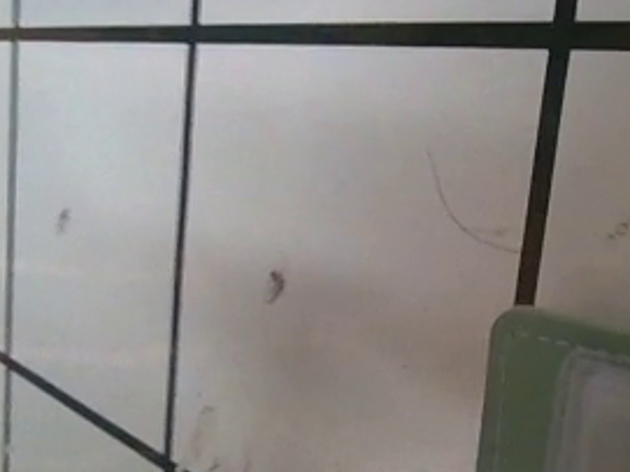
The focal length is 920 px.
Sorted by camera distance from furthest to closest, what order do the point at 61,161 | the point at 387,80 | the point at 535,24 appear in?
the point at 61,161 > the point at 387,80 > the point at 535,24

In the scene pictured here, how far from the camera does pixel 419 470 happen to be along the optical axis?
0.154m

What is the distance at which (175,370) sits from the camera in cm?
21.8

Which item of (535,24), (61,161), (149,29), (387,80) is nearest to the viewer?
(535,24)

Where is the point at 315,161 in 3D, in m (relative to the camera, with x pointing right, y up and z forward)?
(0.000, 0.014, 0.177)

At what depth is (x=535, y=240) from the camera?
13.6 cm

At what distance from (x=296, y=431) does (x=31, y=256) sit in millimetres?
133

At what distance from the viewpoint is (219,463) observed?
20.3cm

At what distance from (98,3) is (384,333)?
13.1cm

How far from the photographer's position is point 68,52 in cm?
25.9

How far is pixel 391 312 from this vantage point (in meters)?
0.160

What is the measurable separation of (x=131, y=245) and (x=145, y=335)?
0.90 inches

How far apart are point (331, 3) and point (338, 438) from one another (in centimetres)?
8.0

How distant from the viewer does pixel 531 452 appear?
0.442 ft

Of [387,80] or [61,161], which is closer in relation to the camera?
[387,80]

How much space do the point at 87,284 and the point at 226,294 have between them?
2.66 inches

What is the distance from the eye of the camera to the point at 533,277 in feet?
0.446

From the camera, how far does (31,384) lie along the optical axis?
285mm

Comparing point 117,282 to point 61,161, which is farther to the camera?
point 61,161

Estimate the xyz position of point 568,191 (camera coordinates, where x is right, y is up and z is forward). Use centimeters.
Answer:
(3.7, 0.6, 13.1)

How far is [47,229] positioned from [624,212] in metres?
0.191

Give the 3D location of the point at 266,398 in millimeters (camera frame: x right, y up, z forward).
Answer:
(-10, -34, 189)
